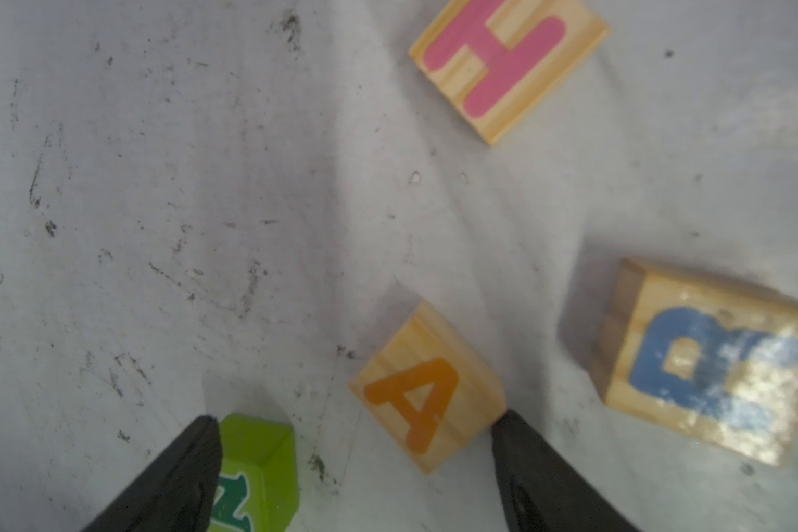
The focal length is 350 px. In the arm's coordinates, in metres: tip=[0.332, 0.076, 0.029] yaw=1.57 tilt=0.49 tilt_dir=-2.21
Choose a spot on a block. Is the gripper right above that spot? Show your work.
Block: pixel (515, 31)
Where the gripper would land: (362, 419)
Gap right in the picture ≈ 0.032 m
Gap up in the picture ≈ 0.093 m
Picture right, in the arm's axes = (cos(yaw), sin(yaw)) = (cos(1.57), sin(1.57)) = (0.001, 1.000)
Picture up, in the arm's axes = (-sin(yaw), cos(yaw)) = (-1.000, 0.001)
Move = gap right × picture right + gap up × picture up = 0.032 × (0.001, 1.000) + 0.093 × (-1.000, 0.001) = (-0.093, 0.032) m
Goal = tip + move = (0.332, 0.076) + (-0.093, 0.032) = (0.239, 0.108) m
Length of the move = √((-0.093)² + 0.032²) = 0.098 m
Lined up (within 0.02 m)? 0.098 ≥ 0.02, so no
